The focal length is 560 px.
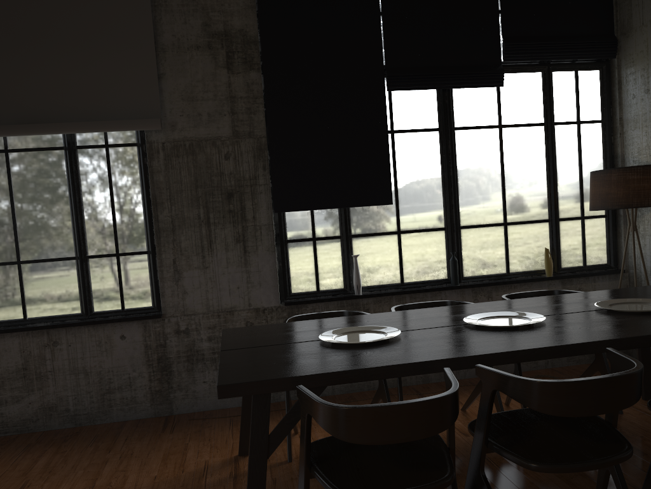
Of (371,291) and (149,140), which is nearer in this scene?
(149,140)

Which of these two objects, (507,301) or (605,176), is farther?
(605,176)

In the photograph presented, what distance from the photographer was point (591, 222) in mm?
6225

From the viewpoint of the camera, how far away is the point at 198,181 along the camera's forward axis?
541 cm

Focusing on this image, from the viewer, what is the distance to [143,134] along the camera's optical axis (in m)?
5.37

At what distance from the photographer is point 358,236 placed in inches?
228

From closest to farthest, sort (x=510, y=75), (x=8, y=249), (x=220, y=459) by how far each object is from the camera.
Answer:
(x=220, y=459) < (x=8, y=249) < (x=510, y=75)

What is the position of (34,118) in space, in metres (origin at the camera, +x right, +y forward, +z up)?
(-2.63, 5.10, 1.30)

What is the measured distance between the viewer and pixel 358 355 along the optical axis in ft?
10.3

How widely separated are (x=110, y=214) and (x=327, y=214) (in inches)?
82.9

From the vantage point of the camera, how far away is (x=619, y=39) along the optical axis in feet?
19.8

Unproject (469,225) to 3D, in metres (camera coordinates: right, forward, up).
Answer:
(1.53, 6.00, 0.40)

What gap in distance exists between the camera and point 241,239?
18.1ft

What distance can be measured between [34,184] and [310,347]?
3440 mm

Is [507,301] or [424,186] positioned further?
[424,186]

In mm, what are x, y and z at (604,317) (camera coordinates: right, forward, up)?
(1819, 3676, -356)

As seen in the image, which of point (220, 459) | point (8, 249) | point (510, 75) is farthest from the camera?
point (510, 75)

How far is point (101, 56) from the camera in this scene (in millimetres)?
5176

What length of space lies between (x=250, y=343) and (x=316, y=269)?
2.14 meters

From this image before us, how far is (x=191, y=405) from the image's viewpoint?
5.53 m

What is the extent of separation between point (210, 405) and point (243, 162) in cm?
240

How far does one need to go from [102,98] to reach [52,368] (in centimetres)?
256

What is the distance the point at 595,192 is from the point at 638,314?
2.10 meters
